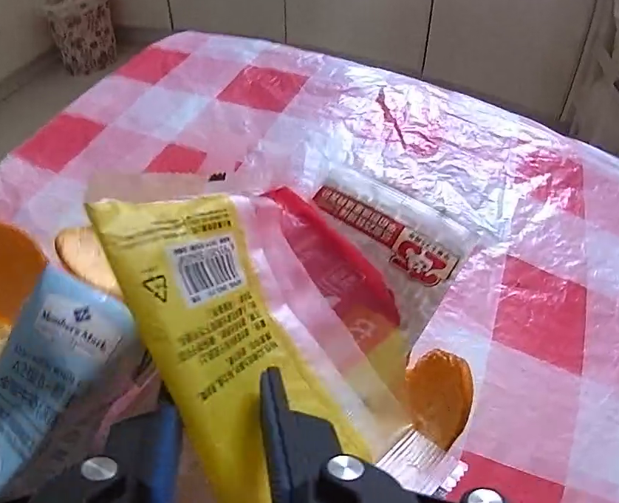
the point at (377,349)/the point at (428,80) closer to camera	The point at (377,349)
the point at (230,303)/the point at (355,228) closer to camera	The point at (230,303)
the point at (219,353)/the point at (172,122) closer to camera	The point at (219,353)
depth to the point at (216,295)	11.4 cm
Euclidean distance the point at (428,80) to the point at (216,295)	109.8 cm
